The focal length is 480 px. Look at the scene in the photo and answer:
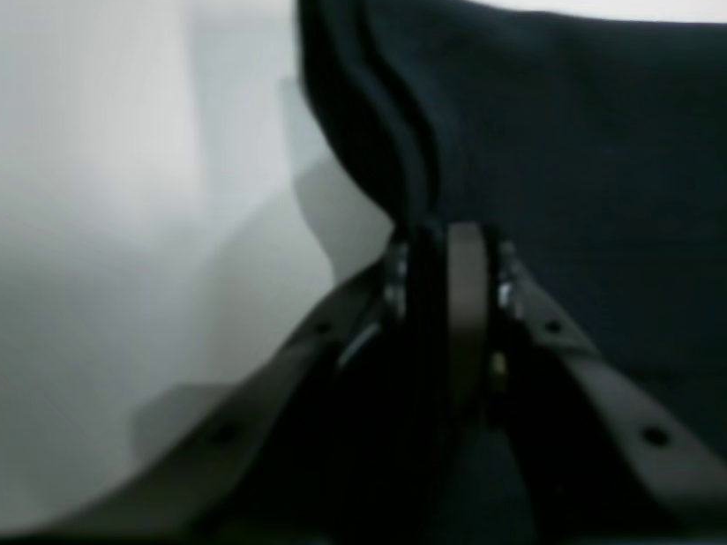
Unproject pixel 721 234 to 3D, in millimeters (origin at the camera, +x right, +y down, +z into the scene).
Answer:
(112, -12, 134)

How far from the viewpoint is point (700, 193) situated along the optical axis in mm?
135

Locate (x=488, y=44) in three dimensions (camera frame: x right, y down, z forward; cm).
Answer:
(3.8, -6.9, 13.8)

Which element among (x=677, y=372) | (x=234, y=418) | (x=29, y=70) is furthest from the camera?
(x=29, y=70)

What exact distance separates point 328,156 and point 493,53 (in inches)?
2.50

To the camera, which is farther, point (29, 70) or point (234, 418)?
point (29, 70)

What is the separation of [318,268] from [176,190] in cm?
5.5

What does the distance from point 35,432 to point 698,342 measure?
0.217 metres

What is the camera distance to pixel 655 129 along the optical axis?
0.137 metres

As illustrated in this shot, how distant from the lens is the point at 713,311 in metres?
0.133

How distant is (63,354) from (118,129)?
7.8cm

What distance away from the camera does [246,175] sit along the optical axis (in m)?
0.171

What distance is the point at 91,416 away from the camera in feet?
0.579

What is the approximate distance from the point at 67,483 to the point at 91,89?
133mm

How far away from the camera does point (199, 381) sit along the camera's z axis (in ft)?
0.561

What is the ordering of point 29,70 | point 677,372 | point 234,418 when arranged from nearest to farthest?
point 234,418
point 677,372
point 29,70

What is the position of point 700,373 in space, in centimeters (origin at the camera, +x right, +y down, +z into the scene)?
(10.3, 3.1, 13.3)

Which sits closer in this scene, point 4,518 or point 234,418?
point 234,418

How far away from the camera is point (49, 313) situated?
0.180 metres

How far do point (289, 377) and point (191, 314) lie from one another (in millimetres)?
107

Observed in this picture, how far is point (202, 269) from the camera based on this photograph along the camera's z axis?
0.172 m

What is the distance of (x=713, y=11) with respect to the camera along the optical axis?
0.474ft
